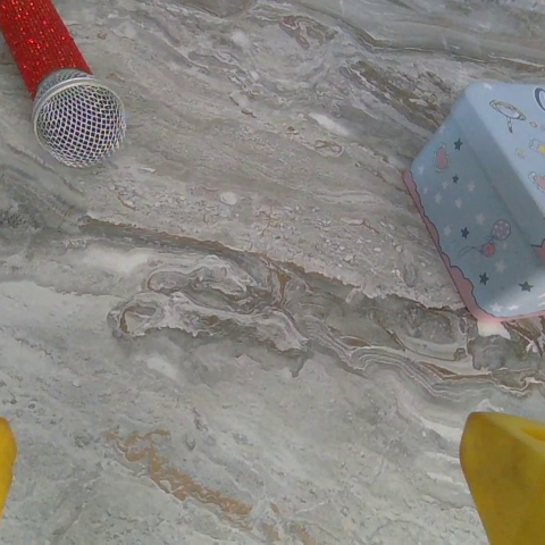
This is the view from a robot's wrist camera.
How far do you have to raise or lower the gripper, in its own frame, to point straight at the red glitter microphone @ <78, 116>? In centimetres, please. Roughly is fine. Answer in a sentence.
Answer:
In the gripper's frame, the vertical correction needed to align with the red glitter microphone @ <78, 116> is 5 centimetres up.
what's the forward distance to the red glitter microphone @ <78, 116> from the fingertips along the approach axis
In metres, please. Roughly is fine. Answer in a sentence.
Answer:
Measured along the approach axis, the fingertips are short of the red glitter microphone @ <78, 116> by 0.18 metres.
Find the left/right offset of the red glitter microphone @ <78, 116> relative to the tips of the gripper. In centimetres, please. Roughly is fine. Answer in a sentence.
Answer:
The arm's lateral step to align the jaws with the red glitter microphone @ <78, 116> is 8 centimetres left.
